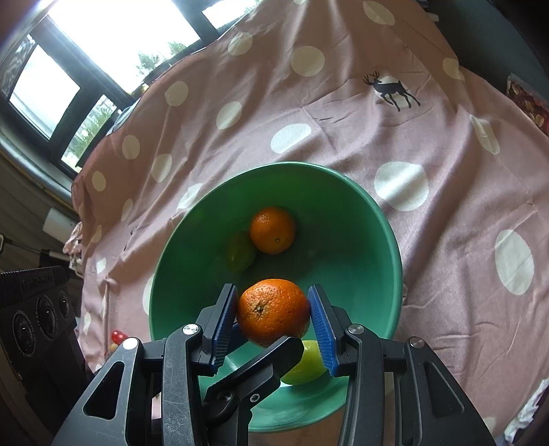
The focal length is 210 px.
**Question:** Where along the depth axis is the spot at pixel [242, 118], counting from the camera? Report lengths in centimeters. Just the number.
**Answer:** 37.4

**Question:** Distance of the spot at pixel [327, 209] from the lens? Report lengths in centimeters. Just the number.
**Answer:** 17.0

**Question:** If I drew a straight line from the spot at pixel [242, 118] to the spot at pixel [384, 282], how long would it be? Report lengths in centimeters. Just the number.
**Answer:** 39.1

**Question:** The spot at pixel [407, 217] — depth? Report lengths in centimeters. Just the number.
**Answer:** 17.7

